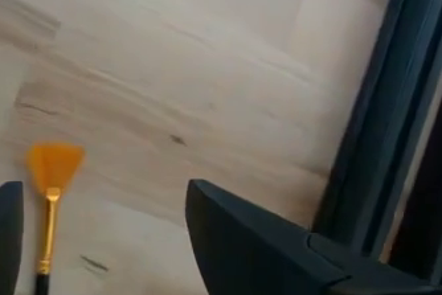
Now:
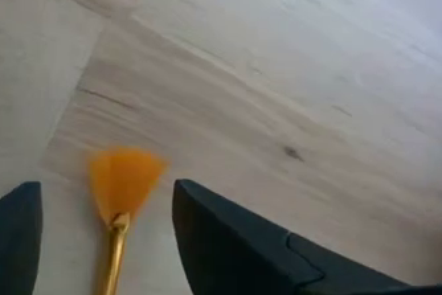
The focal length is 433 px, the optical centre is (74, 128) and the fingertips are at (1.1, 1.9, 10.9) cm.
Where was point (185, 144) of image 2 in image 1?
[97, 137]
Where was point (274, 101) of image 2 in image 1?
[161, 104]
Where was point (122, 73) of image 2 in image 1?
[46, 90]
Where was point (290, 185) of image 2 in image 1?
[177, 163]
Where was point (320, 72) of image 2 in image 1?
[196, 82]
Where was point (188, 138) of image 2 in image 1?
[99, 133]
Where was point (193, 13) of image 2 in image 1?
[97, 46]
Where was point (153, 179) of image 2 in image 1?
[76, 163]
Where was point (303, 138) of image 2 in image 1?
[186, 129]
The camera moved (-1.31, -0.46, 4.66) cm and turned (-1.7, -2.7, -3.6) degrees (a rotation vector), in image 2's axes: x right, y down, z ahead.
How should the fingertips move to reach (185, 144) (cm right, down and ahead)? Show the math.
Same point in image 1: (97, 137)
Lens distortion: small
Corrected for the turn = (97, 137) rotated by (1.7, 2.7, 3.6) degrees = (117, 126)
Parallax in x = 117 - 185 = -68 px
Pixels from centre = 117 - 74 = 43 px
Depth = (focal length * move right - pixels from centre * move ahead) / parallax = (433 * (-1.31) - 43 * 4.66) / (-68) = (-567.23 - 200.38) / (-68) = -767.61 / (-68) = 11.3 cm
Right of the camera = (x - centre x) * depth / focal length = (185 - 74) * 11.3 / 433 = 2.9 cm
Down from the camera = (y - centre y) * depth / focal length = (144 - 128) * 11.3 / 433 = 0.4 cm
Offset = (right, down, depth) - fingertips = (2.9, 0.4, 11.3) - (1.1, 1.9, 10.9) = (1.8, -1.5, 0.4) cm
Would the fingertips close on that exact spot? maybe
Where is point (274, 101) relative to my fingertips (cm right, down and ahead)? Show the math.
Same point in image 1: (161, 104)
Lens distortion: small
Corrected for the turn = (161, 104) rotated by (1.7, 2.7, 3.6) degrees = (184, 97)
Parallax in x = 184 - 274 = -90 px
Pixels from centre = 184 - 74 = 110 px
Depth = (focal length * move right - pixels from centre * move ahead) / parallax = (433 * (-1.31) - 110 * 4.66) / (-90) = (-567.23 - 512.6) / (-90) = -1079.83 / (-90) = 12.0 cm
Right of the camera = (x - centre x) * depth / focal length = (274 - 74) * 12.0 / 433 = 5.5 cm
Down from the camera = (y - centre y) * depth / focal length = (101 - 128) * 12.0 / 433 = -0.7 cm
Offset = (right, down, depth) - fingertips = (5.5, -0.7, 12.0) - (1.1, 1.9, 10.9) = (4.4, -2.6, 1.1) cm
Would the fingertips close on that exact spot? no
